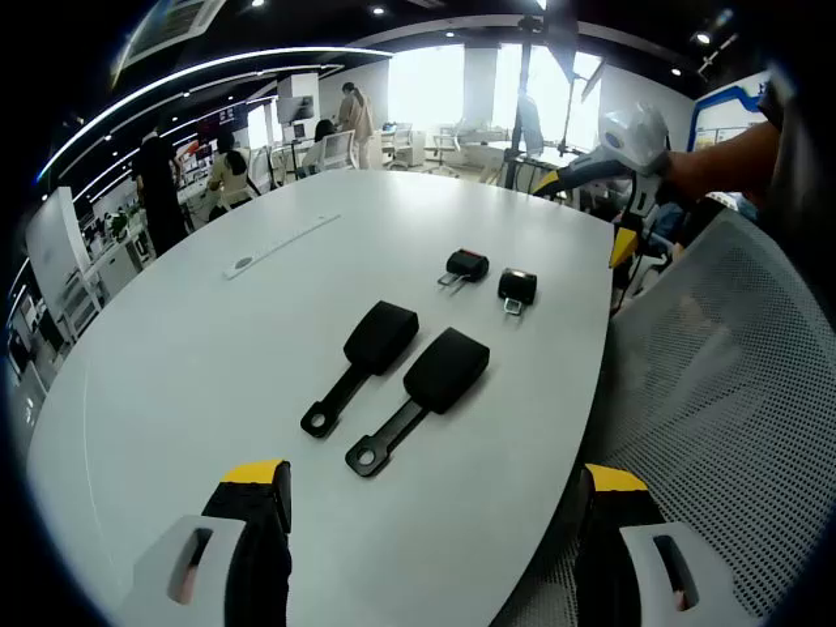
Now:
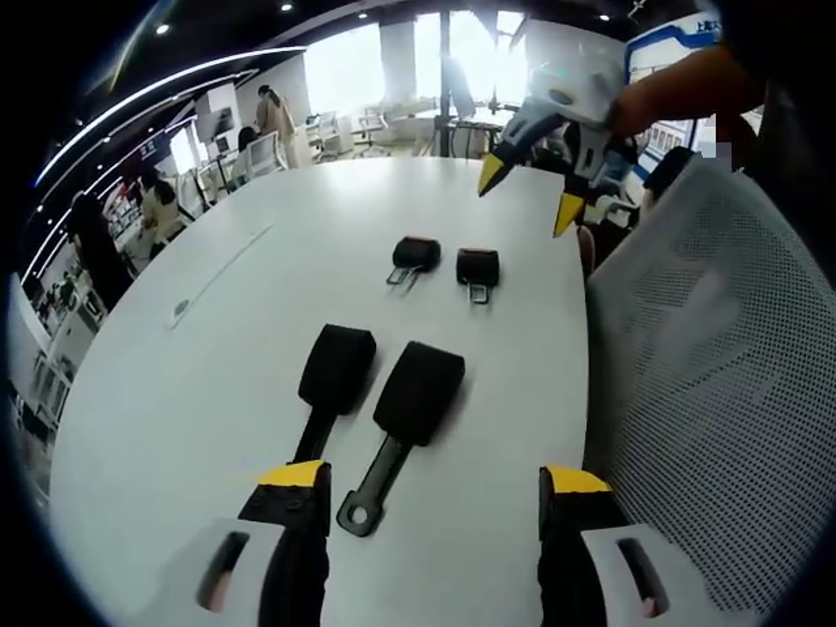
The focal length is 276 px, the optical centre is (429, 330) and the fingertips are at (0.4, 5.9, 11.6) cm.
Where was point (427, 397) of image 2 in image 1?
[452, 371]
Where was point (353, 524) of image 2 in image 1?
[359, 463]
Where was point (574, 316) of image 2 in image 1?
[593, 341]
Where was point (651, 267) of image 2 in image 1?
[669, 310]
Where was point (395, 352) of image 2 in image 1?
[433, 334]
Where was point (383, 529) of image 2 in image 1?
[386, 474]
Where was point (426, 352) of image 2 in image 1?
[460, 337]
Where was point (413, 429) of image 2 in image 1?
[434, 397]
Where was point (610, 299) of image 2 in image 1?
[629, 336]
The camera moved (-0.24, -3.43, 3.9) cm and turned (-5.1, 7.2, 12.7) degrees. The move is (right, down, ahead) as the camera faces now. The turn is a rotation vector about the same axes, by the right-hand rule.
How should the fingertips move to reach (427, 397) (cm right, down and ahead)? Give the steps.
Same point in image 1: (452, 371)
Lens distortion: small
Without the rotation = (452, 371) rotated by (5.1, -7.2, -12.7) degrees = (423, 344)
Shift in y = 344 - 397 = -53 px
Pixels from centre = 344 - 330 = 14 px
Depth = (focal length * move down - pixels from centre * move ahead) / shift = (276 * (-3.43) - 14 * 3.9) / (-53) = (-946.68 - 54.6) / (-53) = -1001.28 / (-53) = 18.9 cm
Right of the camera = (x - centre x) * depth / focal length = (427 - 429) * 18.9 / 276 = -0.1 cm
Down from the camera = (y - centre y) * depth / focal length = (397 - 330) * 18.9 / 276 = 4.6 cm
From the fingertips = (right, down, depth) - fingertips = (-0.1, 4.6, 18.9) - (0.4, 5.9, 11.6) = (-0.5, -1.3, 7.3) cm
Between the fingers? no
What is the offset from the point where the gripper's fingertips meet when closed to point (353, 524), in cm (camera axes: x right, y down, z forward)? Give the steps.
Same point in image 1: (359, 463)
Lens distortion: too large to triangulate
Depth by eye ~ 14.6 cm
Right of the camera ~ -5.1 cm
Down from the camera ~ 13.0 cm
From the fingertips = (right, down, depth) - fingertips = (-5.1, 13.0, 14.6) - (0.4, 5.9, 11.6) = (-5.5, 7.1, 3.0) cm
Between the fingers? no
